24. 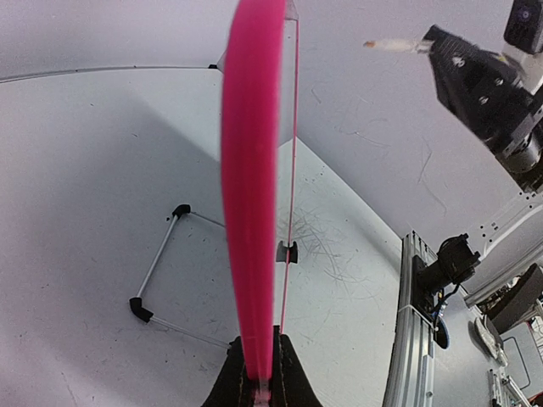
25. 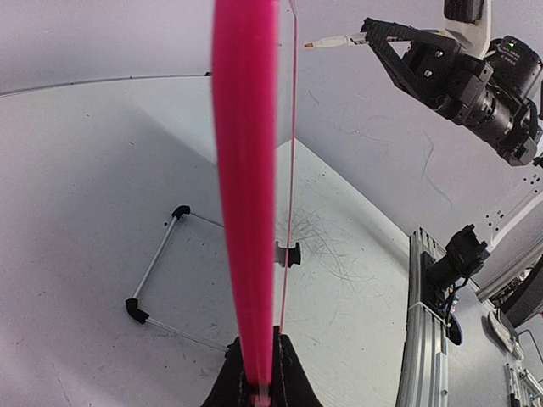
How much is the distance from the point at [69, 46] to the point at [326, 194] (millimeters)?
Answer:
~590 mm
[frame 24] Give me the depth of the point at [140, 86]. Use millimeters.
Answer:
About 485 mm from the camera.
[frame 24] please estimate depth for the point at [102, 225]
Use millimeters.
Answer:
Its depth is about 266 mm.
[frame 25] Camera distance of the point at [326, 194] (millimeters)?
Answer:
Close to 607 mm.
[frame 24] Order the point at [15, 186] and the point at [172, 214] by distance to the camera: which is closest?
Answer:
Closer: the point at [15, 186]
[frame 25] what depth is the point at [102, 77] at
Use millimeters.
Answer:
494 mm, roughly.
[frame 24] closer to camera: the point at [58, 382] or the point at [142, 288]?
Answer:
The point at [58, 382].
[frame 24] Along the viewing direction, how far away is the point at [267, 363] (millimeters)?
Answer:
Around 65 mm.
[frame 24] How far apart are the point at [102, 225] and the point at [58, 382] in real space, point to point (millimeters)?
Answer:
roughly 162 mm
